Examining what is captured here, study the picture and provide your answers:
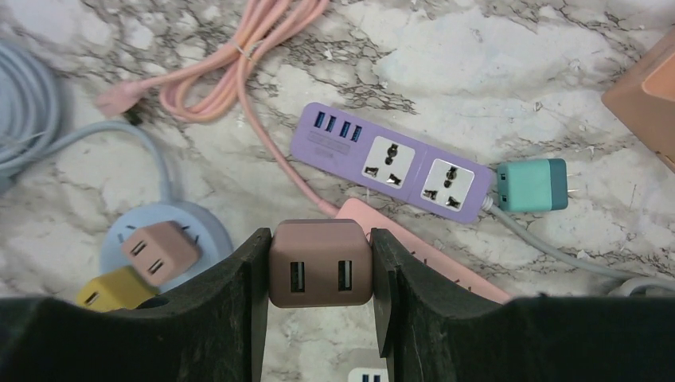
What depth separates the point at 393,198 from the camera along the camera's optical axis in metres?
0.303

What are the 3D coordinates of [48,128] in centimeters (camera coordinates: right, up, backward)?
(-25.8, 5.7, -30.2)

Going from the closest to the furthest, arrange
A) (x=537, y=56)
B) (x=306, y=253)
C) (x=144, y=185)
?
(x=306, y=253)
(x=537, y=56)
(x=144, y=185)

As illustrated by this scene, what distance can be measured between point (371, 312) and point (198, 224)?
0.169 meters

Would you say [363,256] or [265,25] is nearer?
[363,256]

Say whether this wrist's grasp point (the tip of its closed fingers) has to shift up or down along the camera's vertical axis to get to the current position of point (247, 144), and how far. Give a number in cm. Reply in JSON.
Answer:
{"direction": "up", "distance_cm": 6.2}

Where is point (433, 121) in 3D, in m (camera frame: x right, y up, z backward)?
(0.081, 0.062, -0.298)

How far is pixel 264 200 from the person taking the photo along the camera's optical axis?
31.1 cm

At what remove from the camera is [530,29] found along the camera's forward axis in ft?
0.947

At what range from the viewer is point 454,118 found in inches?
11.67

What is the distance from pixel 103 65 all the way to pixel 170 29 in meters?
0.072

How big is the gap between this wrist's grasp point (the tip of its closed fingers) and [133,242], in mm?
168

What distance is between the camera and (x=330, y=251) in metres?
0.126

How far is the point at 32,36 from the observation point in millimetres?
317

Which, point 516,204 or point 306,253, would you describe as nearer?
point 306,253

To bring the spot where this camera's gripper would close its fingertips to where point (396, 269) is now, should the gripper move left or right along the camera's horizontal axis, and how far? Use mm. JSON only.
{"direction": "right", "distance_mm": 23}

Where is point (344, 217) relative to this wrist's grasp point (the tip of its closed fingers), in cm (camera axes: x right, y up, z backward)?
(1.0, -0.1, -13.0)

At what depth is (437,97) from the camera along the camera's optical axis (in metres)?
0.296

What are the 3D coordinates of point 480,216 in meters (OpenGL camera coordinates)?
(0.122, -0.020, -0.299)

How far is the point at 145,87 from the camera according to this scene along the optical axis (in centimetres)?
27.7

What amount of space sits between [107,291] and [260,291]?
0.197 m

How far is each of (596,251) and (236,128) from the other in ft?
1.092

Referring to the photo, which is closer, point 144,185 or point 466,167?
point 466,167

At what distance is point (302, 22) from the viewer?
0.285 metres

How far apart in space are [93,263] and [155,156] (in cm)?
12.7

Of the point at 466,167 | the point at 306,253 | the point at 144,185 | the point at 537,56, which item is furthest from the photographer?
the point at 144,185

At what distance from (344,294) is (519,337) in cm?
9.4
